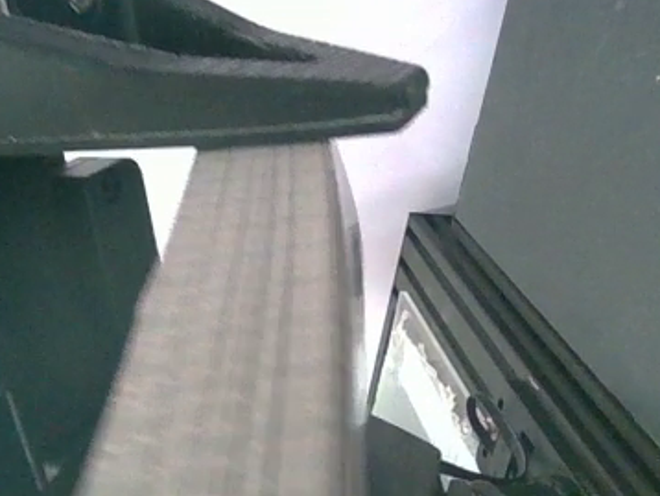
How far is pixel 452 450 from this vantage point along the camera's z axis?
1.701 ft

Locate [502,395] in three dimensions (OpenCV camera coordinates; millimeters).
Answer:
(105, 90, 445)

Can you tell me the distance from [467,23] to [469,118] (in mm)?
76

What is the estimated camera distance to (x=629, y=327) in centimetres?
35.0

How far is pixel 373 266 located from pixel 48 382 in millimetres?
530

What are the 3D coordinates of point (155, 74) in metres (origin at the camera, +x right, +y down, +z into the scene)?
(-0.022, -0.021, 0.088)

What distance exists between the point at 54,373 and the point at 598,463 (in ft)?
0.983

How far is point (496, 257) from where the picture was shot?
0.479m

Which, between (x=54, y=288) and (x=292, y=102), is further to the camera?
(x=54, y=288)

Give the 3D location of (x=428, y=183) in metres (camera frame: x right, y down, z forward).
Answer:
(0.082, -0.054, 0.616)

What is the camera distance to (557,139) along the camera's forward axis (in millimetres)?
415

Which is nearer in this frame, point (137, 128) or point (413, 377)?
point (137, 128)

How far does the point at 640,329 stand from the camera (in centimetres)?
34.1

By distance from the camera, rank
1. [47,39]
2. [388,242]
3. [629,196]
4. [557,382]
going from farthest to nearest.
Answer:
1. [388,242]
2. [557,382]
3. [629,196]
4. [47,39]

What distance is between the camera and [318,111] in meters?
0.088

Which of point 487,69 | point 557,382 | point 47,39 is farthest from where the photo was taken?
point 487,69

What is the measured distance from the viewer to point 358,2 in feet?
1.751

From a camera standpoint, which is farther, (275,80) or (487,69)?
(487,69)

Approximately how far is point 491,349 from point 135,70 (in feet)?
1.366

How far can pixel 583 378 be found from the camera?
0.380 metres

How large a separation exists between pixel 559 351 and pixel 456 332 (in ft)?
0.414

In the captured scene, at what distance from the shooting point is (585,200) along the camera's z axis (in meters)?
0.389
